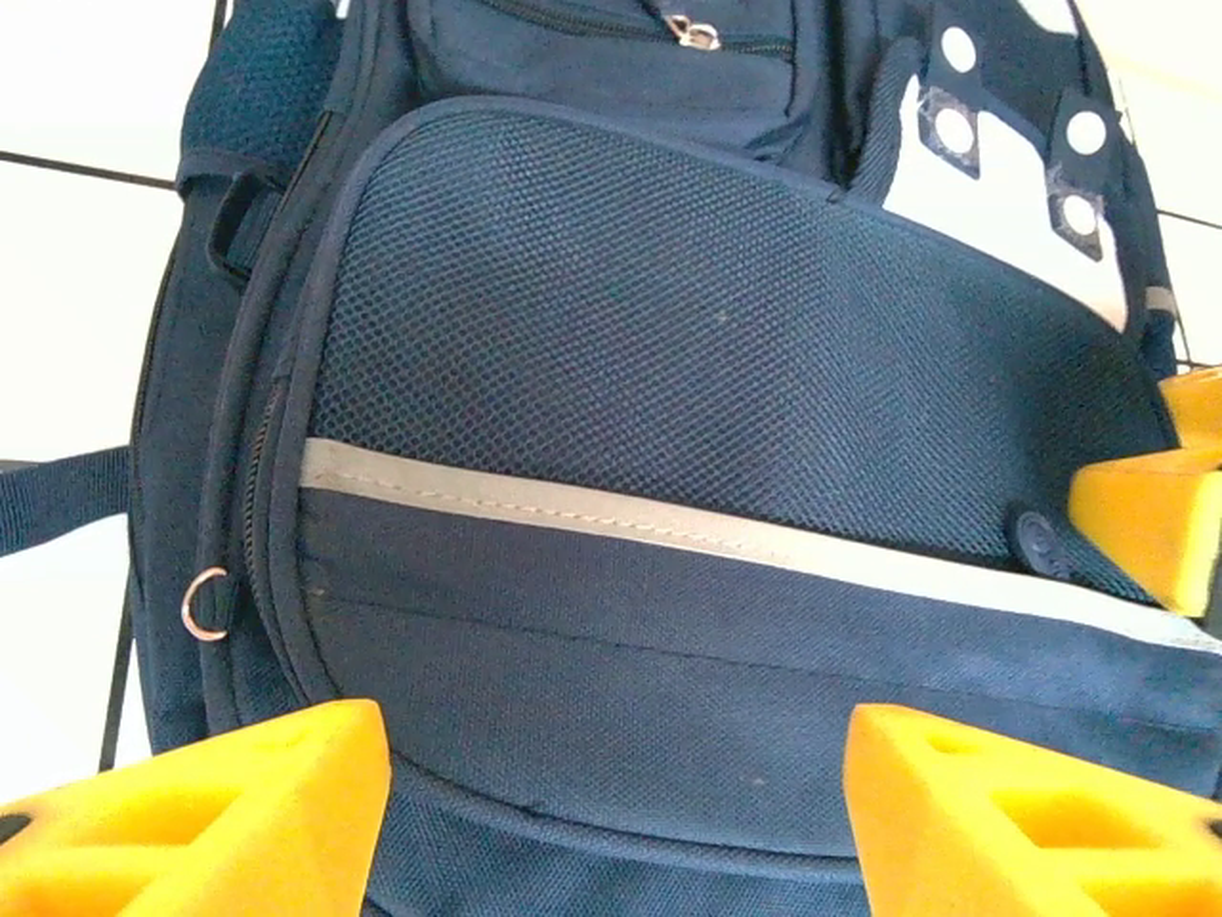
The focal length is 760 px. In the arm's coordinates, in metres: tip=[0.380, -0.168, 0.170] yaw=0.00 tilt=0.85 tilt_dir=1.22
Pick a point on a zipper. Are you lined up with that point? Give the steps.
Zipper: pixel (669, 33)
Going straight down, the gripper lands at: (526, 731)
Offset right in the image ≈ 0.042 m
Offset up in the image ≈ 0.195 m
Image right, in the arm's axes = (cos(yaw), sin(yaw)) = (cos(0.00), sin(0.00)) = (1.000, 0.000)
Image up, in the arm's axes = (-sin(yaw), cos(yaw)) = (0.000, 1.000)
Move = offset right · image right + offset up · image up = 0.042 · (1.000, 0.000) + 0.195 · (0.000, 1.000) = (0.042, 0.195) m
New position = tip + move = (0.380, -0.168) + (0.042, 0.195) = (0.422, 0.027) m
Distance to move = √(0.042² + 0.195²) = 0.199 m
Lined up (within 0.02 m)? 0.199 ≥ 0.02, so no
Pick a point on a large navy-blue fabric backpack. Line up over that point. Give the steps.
Large navy-blue fabric backpack: pixel (625, 362)
Going straight down, the gripper lands at: (526, 731)
Offset right in the image ≈ 0.019 m
Offset up in the image ≈ 0.074 m
Image right, in the arm's axes = (cos(yaw), sin(yaw)) = (cos(0.00), sin(0.00)) = (1.000, 0.000)
Image up, in the arm's axes = (-sin(yaw), cos(yaw)) = (0.000, 1.000)
Move = offset right · image right + offset up · image up = 0.019 · (1.000, 0.000) + 0.074 · (0.000, 1.000) = (0.019, 0.074) m
New position = tip + move = (0.380, -0.168) + (0.019, 0.074) = (0.399, -0.094) m
Distance to move = √(0.019² + 0.074²) = 0.076 m
Already lined up (within 0.02 m)? 0.076 ≥ 0.02, so no
